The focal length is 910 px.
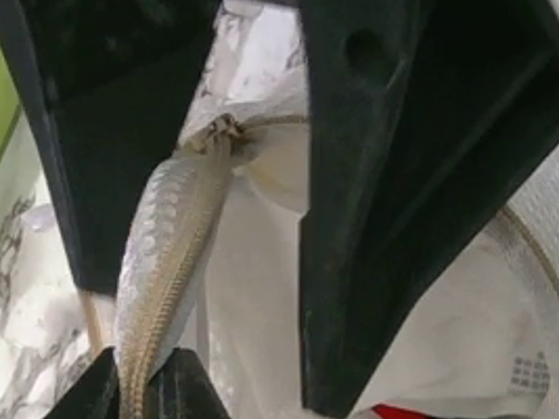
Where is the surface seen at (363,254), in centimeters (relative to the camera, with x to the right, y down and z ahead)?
(1.4, 0.8, 15.7)

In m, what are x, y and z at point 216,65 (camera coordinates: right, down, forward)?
(-0.032, -0.070, 0.448)

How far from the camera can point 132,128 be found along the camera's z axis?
0.659ft

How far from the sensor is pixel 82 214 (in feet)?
0.638

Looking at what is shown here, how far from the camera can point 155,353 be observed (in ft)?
0.424

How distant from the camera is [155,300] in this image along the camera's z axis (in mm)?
137

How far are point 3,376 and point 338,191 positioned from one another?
0.353 meters

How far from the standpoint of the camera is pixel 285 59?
17.18 inches

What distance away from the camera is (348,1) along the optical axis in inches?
4.78

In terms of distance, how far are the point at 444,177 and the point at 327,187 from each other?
0.027 meters

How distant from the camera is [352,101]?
0.134 m

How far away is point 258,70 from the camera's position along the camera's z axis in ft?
1.443

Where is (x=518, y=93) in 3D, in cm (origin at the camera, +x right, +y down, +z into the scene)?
(4.1, -2.0, 16.2)

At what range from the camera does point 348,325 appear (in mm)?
161
